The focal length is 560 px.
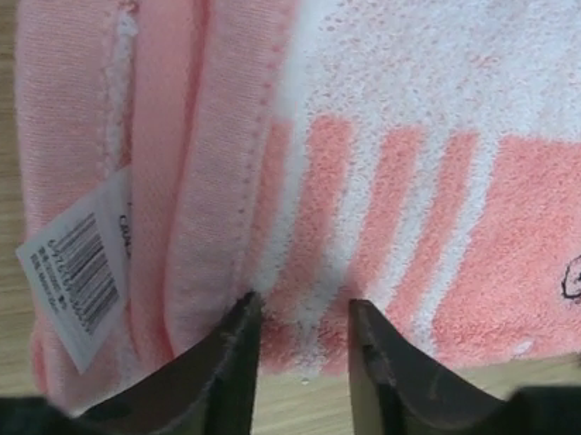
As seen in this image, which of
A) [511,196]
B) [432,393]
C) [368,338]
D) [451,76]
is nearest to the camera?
[432,393]

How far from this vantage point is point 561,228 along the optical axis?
0.555 ft

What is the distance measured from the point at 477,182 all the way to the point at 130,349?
101 mm

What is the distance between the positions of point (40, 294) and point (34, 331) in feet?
0.11

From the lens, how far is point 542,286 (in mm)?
177

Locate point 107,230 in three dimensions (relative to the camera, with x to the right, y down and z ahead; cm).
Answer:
(-3.9, 0.3, 12.0)

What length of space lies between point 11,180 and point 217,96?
0.05 metres

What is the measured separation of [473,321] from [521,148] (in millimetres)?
57

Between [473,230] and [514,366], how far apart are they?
0.285 feet

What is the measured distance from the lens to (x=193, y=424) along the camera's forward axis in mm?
66

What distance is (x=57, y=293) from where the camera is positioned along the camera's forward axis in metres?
0.11

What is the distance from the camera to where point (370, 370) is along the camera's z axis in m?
0.09

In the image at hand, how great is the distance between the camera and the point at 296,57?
0.12 metres

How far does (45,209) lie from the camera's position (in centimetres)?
11.7

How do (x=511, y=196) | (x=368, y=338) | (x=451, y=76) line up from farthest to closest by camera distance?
(x=511, y=196)
(x=451, y=76)
(x=368, y=338)

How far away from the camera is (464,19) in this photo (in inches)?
5.21

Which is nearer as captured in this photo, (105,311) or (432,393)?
(432,393)

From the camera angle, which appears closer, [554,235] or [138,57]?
[138,57]

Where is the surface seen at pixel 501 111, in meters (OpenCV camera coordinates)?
(0.056, -0.028, 0.145)

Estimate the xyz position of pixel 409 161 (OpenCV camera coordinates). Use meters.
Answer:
(0.030, -0.014, 0.140)

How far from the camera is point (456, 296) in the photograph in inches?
6.47

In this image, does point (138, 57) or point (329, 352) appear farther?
point (329, 352)

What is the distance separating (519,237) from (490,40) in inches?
2.38
